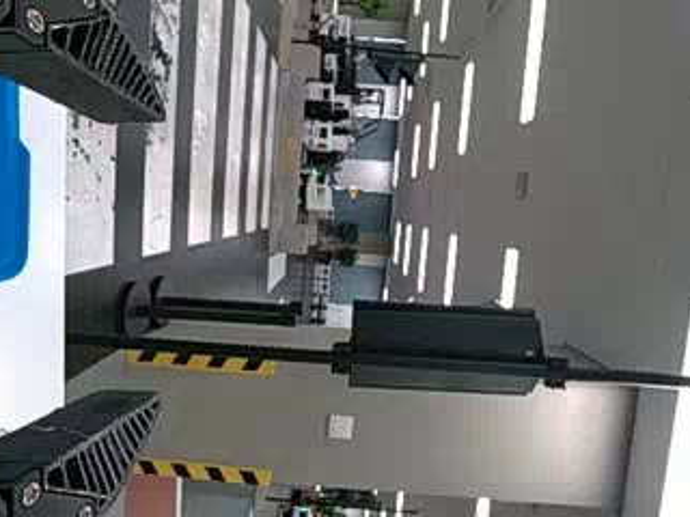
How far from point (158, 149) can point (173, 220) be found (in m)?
0.496

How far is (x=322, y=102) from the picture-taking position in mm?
9137

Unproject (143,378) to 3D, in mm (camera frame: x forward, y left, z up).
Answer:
(2458, 1075, -639)

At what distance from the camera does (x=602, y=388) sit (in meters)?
2.433

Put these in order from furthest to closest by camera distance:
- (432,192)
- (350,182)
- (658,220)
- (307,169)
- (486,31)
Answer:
(350,182), (307,169), (432,192), (486,31), (658,220)

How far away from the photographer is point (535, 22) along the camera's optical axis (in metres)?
4.227

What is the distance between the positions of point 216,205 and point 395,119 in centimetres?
820.3

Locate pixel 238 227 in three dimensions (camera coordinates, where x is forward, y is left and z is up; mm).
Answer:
(4749, 1092, 321)

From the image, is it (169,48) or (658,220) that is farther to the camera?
(169,48)

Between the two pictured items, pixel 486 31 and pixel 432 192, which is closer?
pixel 486 31

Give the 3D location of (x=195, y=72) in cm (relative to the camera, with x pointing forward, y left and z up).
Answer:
(311.1, 101.3, 126.2)

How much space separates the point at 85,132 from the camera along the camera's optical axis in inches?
75.03

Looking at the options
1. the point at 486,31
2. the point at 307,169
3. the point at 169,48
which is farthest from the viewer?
the point at 307,169

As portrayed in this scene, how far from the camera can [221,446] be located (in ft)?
8.178

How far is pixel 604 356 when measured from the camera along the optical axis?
9.087 feet

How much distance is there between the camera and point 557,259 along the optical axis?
3512mm

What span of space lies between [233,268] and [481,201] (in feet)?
9.747

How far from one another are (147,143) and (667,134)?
8.837 feet

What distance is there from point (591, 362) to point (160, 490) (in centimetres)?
286.8

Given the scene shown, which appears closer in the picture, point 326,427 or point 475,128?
point 326,427

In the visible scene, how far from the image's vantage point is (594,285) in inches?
116.58

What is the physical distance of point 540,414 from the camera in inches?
96.48

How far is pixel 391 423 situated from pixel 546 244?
206.8cm
